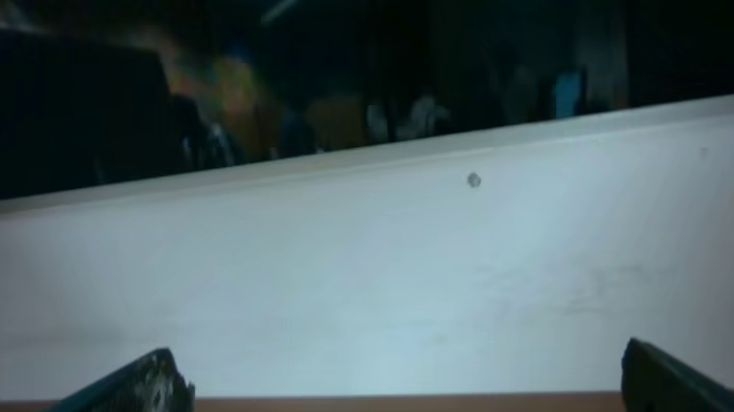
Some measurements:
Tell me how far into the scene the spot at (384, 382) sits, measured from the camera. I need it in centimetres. 66.8 cm.
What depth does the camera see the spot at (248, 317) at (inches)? 27.3 in.
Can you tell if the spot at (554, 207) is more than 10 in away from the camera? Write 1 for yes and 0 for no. 1
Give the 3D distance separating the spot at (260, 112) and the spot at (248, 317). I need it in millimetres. 325 mm.
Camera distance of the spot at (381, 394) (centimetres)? 67.4 cm.
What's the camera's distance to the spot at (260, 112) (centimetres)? 62.7 cm.
